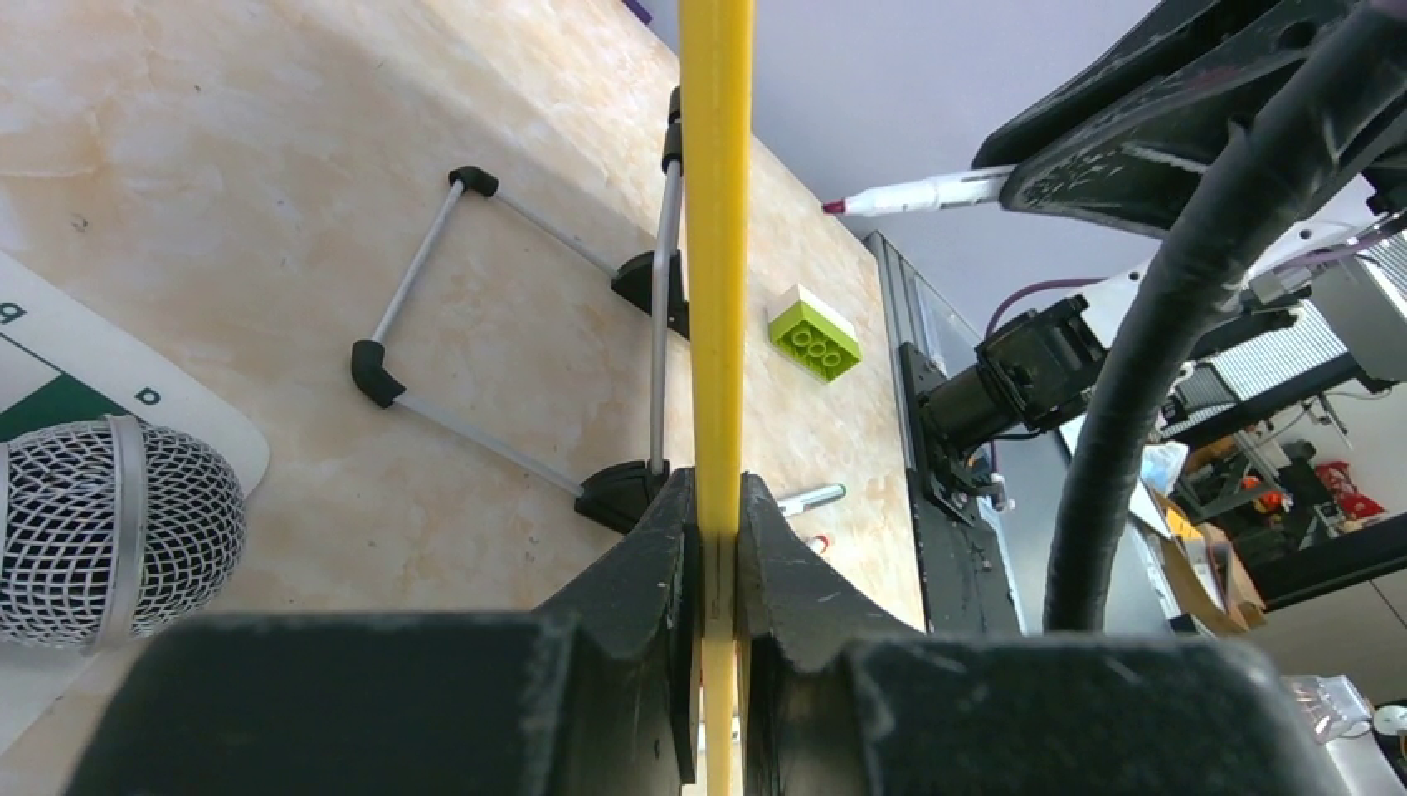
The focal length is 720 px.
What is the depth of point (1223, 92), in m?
0.201
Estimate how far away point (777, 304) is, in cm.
52.6
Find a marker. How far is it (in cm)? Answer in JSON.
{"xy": [964, 189], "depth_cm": 21.5}
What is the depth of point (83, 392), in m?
0.187
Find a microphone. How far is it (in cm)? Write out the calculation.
Location: (120, 490)
Opposite edges: (122, 417), (122, 640)
Apparent size = 640 − 417 = 223 px
Real size ≈ 4.5 cm
Distance = focal length × real size / apparent size = 720 × 4.5 / 223 = 14.5 cm
